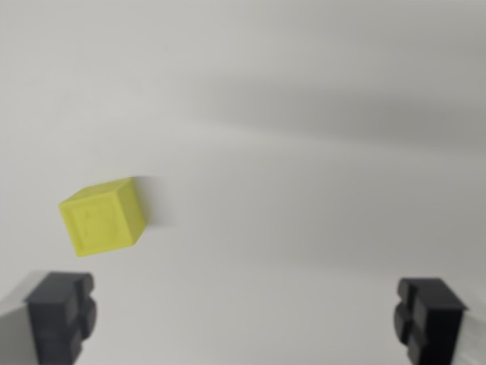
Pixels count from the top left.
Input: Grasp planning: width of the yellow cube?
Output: Roughly 2.7 in
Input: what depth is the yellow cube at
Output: Roughly 13.9 in
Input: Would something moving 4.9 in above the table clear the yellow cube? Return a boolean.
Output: True
